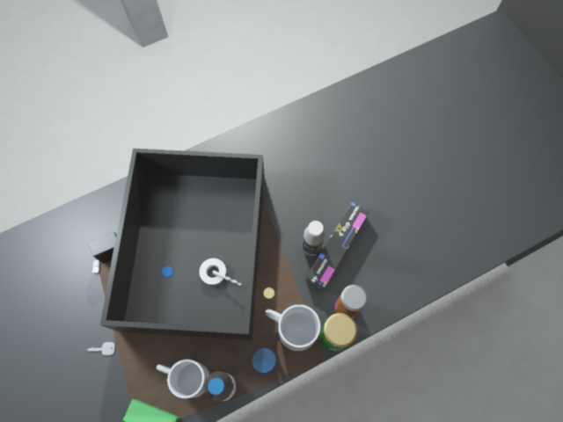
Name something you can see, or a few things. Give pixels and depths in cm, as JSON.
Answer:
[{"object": "mug", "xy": [296, 326], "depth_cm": 109.3}]

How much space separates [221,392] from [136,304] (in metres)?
0.306

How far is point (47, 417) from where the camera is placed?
3.391ft

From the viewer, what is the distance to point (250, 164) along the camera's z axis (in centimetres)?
114.4

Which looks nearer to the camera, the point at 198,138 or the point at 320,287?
the point at 320,287

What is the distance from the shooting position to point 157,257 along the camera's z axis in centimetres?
115.1

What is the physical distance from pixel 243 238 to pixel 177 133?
1.198m

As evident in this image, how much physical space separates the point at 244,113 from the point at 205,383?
1512mm

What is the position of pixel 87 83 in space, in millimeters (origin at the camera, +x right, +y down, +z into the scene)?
(-921, -607, 2316)

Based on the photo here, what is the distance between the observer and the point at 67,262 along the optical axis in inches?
45.32

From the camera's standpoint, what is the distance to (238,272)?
3.730 feet

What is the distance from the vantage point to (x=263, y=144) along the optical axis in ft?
4.132

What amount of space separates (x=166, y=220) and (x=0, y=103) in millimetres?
1595

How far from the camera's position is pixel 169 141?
2207mm

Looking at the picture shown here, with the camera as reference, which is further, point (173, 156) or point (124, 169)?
point (124, 169)

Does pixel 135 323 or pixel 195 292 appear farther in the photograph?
pixel 195 292

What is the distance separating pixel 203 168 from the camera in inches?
46.37

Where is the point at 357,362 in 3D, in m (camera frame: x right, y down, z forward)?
(0.292, 0.582, 1.871)
